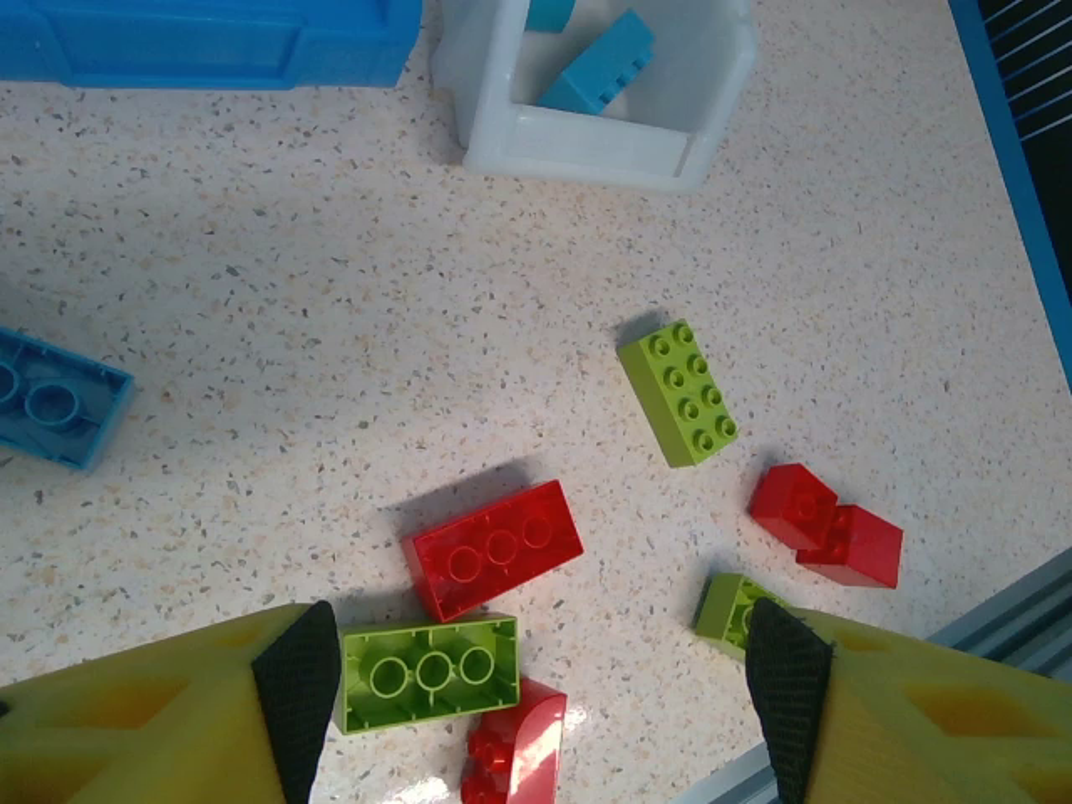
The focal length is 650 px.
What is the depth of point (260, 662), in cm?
7.1
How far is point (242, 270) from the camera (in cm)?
24.2
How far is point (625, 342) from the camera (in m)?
0.317
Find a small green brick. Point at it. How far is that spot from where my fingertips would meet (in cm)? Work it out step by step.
Where the fingertips would meet: pixel (544, 640), depth ~ 9.3 cm
Small green brick: pixel (675, 389), depth ~ 29.6 cm
Forward = object depth - fingertip depth = 29.6 - 9.3 = 20.3 cm
Right of the fingertips ~ 6.2 cm
Down from the fingertips ~ -4.0 cm
Straight-line distance = sqrt(forward**2 + right**2 + down**2) = sqrt(20.3**2 + 6.2**2 + (-4.0)**2) = 21.6 cm
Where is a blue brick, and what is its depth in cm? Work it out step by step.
Pixel: (64, 402)
Edges: (32, 454), (69, 352)
Apparent size = sqrt((69 - 32)**2 + (454 - 352)**2) = 109 px
Actual size ~ 3.1 cm
Distance from the camera = focal length * actual size / apparent size = 650 * 3.1 / 109 = 18.5 cm
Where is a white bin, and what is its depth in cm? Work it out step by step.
Pixel: (654, 141)
Edges: (454, 95), (739, 95)
Apparent size = 739 - 454 = 285 px
Actual size ~ 12.6 cm
Distance from the camera = focal length * actual size / apparent size = 650 * 12.6 / 285 = 28.7 cm
